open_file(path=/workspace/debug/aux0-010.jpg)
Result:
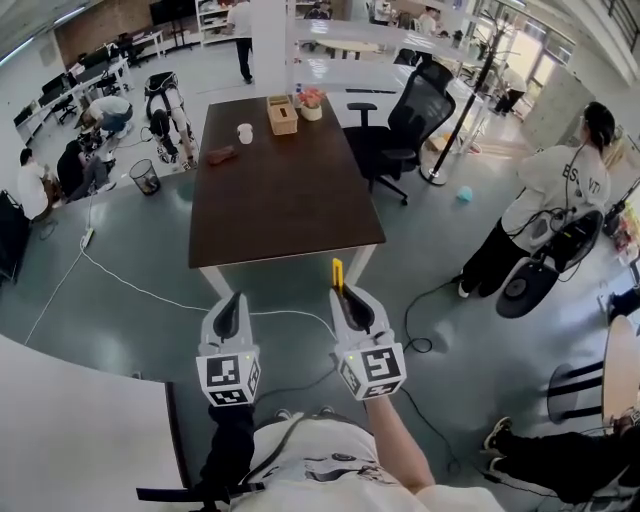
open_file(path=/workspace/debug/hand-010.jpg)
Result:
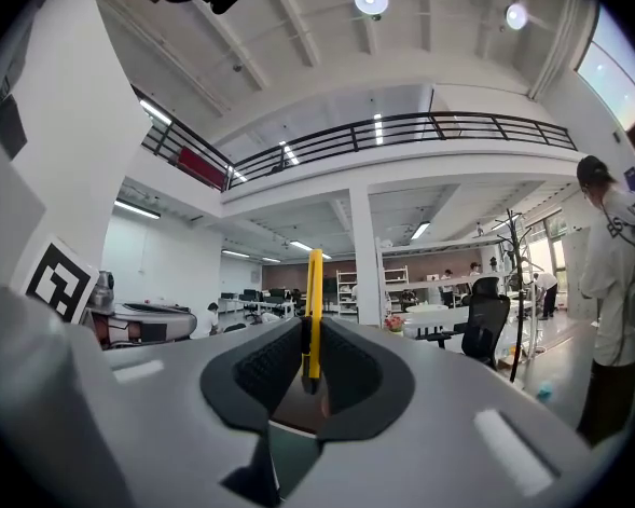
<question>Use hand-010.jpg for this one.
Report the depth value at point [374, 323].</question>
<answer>1.5 meters</answer>
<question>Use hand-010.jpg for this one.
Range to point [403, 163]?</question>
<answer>1.6 meters</answer>
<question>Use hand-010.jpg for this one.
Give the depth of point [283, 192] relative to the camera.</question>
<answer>2.1 meters</answer>
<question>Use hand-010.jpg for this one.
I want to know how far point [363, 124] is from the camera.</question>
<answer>2.1 meters</answer>
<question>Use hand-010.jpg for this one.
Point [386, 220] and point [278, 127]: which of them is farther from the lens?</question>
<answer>point [278, 127]</answer>
